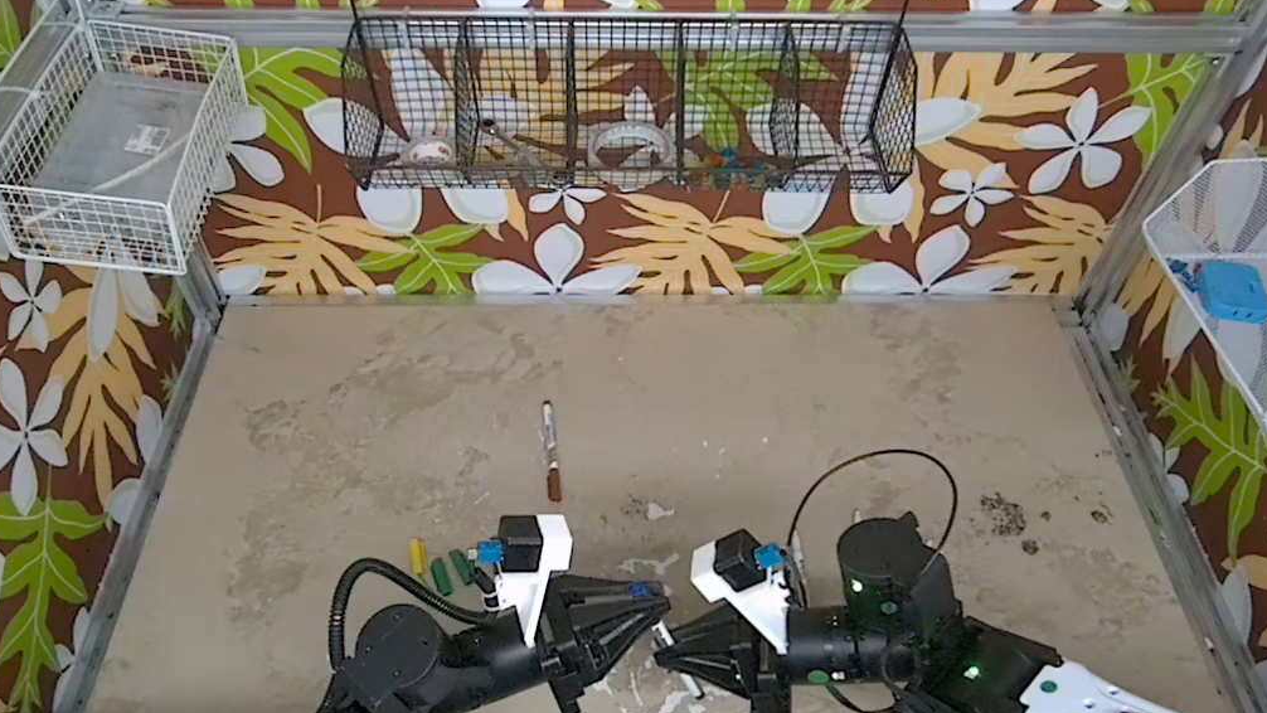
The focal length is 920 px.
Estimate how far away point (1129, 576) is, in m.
0.981
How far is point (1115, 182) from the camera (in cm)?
111.9
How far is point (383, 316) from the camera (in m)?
1.239
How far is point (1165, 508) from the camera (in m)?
1.079
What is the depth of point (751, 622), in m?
0.653
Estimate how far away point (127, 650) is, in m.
0.931
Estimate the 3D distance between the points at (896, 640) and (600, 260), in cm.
73.0
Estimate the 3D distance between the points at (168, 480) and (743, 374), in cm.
69.7
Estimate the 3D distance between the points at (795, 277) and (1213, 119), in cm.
49.4
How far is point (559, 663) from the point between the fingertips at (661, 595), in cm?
10.4
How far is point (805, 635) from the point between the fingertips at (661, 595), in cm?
10.9
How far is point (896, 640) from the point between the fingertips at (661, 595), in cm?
17.3
